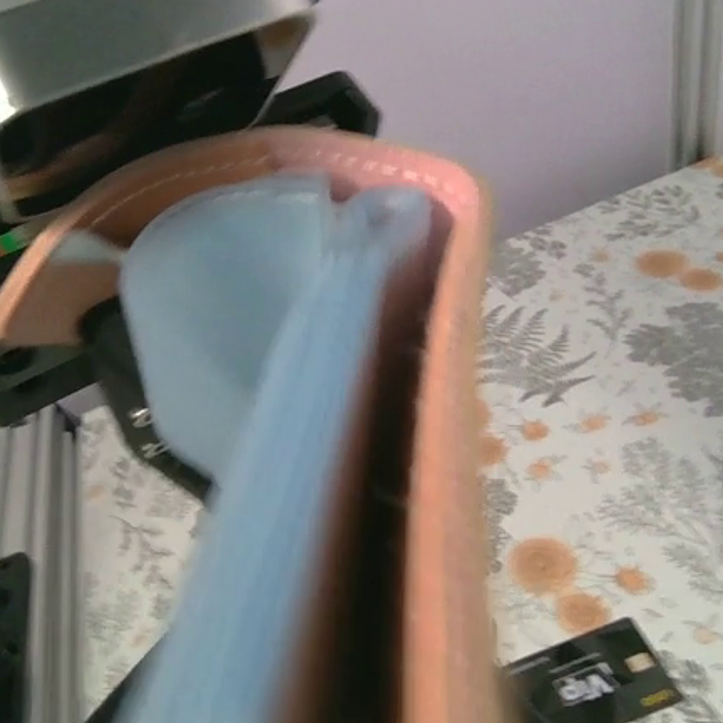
hand lateral shift for the black card (centimeters; positive means left): -2.7
